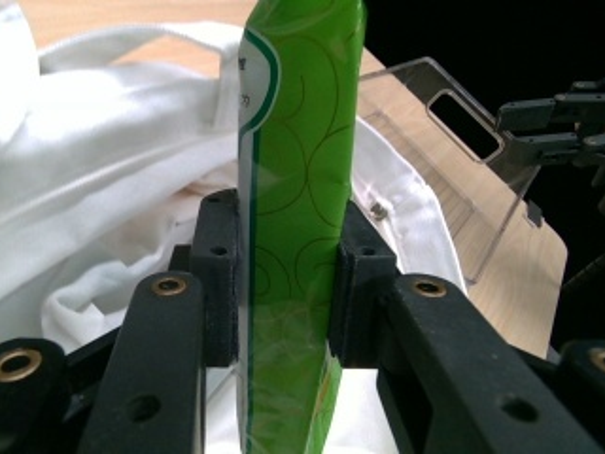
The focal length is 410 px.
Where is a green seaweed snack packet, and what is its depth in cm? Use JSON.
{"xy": [301, 46], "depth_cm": 7.2}
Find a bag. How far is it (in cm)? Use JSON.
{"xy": [31, 178], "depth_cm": 14.9}
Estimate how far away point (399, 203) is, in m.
0.22
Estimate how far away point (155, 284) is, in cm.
7.7
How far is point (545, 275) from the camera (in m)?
0.45
